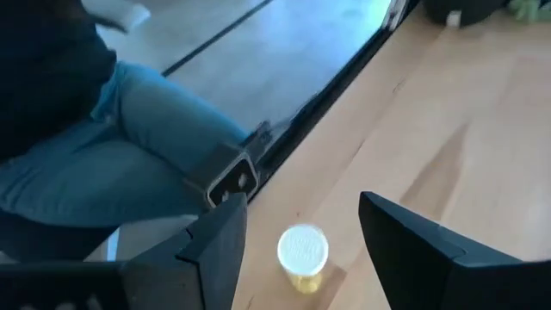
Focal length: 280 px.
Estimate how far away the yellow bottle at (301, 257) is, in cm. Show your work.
Physical size: about 2.6 cm
Edge pixels: (276, 251), (325, 263)
Size in pixels = sqrt((325 - 276)^2 + (263 - 251)^2) = 50 px
Distance from the camera = focal length * physical size / size in pixels = 280 * 2.6 / 50 = 14.6 cm
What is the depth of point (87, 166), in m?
0.490
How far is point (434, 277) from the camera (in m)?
0.063
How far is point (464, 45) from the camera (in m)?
0.333
